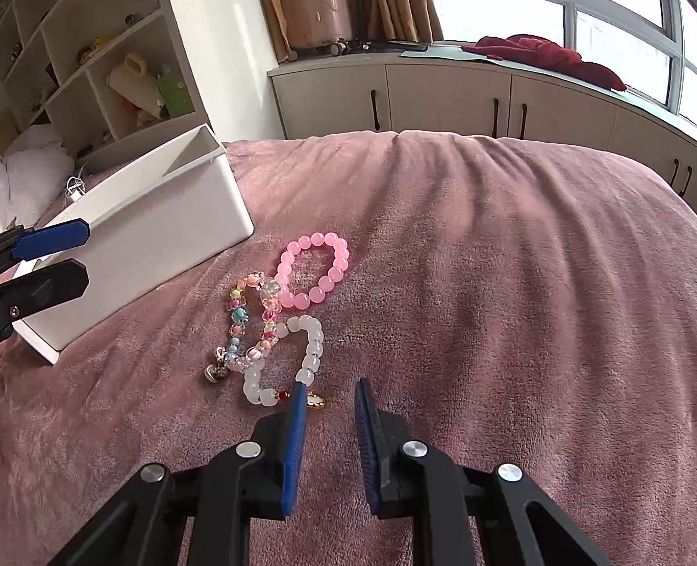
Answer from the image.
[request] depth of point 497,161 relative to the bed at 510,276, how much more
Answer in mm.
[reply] Roughly 130 millimetres farther from the camera.
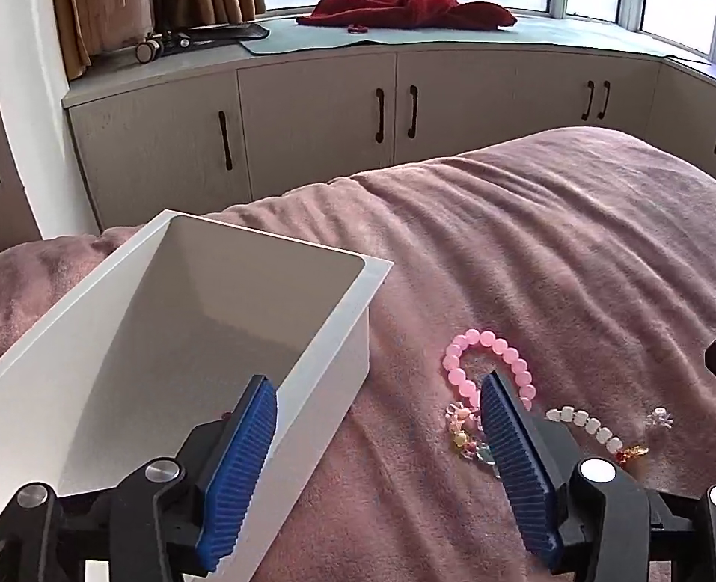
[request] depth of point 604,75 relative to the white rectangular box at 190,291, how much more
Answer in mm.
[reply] Roughly 793 millimetres farther from the camera.
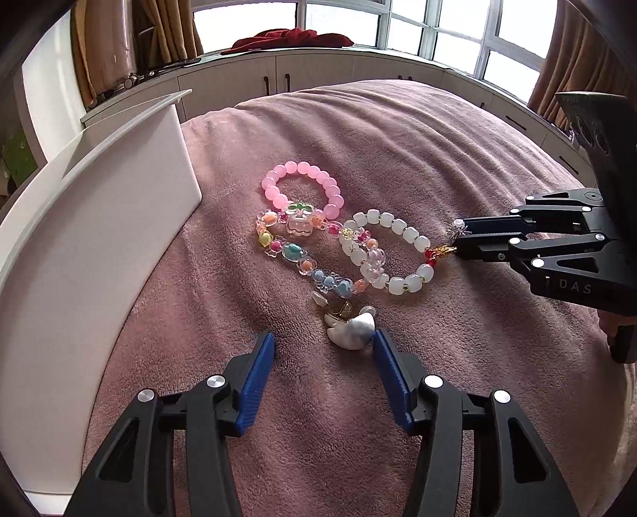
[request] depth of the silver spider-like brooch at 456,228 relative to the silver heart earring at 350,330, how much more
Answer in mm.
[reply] Roughly 43 millimetres farther from the camera.
